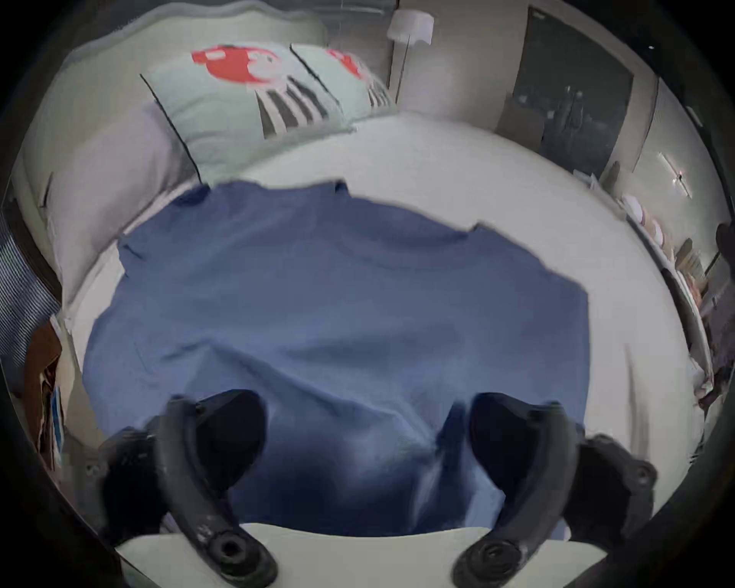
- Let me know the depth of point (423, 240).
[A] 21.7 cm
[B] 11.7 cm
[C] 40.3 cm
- A
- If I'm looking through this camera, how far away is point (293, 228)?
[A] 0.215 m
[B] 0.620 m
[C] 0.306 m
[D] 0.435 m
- A
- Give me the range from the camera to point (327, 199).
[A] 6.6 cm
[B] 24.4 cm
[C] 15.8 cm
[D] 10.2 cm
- B
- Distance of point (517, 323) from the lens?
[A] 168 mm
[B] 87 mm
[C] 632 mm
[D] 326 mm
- A
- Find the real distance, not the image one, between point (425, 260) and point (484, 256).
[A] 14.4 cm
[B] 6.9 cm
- B
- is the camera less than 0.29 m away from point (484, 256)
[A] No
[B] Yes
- B
